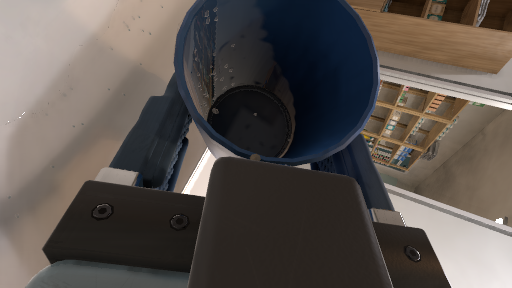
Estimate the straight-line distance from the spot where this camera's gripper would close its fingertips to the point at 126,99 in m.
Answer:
0.137

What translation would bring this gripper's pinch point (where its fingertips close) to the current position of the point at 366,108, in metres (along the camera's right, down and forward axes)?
(0.038, 0.009, -0.060)

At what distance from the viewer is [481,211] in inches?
125.53

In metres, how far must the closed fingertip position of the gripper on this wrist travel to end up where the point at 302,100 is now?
0.029

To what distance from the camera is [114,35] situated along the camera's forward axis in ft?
0.771

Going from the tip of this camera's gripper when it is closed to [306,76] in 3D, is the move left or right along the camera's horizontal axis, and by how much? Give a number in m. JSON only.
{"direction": "right", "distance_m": 0.027}

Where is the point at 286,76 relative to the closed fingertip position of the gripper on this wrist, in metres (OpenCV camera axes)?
(0.017, -0.018, 0.008)

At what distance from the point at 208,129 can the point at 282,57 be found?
0.082 m

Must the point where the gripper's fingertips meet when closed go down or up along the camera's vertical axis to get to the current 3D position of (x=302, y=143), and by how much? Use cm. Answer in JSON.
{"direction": "down", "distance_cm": 2.1}

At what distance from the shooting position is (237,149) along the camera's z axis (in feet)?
0.287

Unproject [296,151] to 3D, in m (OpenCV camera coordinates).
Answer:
(0.021, 0.004, 0.149)

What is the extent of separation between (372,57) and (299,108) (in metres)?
0.073

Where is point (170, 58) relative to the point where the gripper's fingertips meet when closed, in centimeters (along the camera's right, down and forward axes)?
(-7.8, -5.6, 9.9)

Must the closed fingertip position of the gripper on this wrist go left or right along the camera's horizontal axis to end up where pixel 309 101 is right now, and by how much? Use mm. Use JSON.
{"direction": "right", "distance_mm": 29}

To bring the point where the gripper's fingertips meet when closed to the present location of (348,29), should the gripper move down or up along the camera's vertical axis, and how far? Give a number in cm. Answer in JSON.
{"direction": "up", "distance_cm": 2.2}

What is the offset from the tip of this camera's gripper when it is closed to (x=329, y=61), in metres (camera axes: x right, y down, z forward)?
(0.033, -0.016, -0.030)

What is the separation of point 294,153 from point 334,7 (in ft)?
0.233

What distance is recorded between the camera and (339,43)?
11.6 centimetres

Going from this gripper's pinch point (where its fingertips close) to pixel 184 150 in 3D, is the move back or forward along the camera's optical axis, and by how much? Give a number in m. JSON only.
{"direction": "back", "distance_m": 0.024}

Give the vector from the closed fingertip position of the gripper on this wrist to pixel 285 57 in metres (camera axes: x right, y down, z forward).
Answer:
(0.015, -0.024, -0.007)
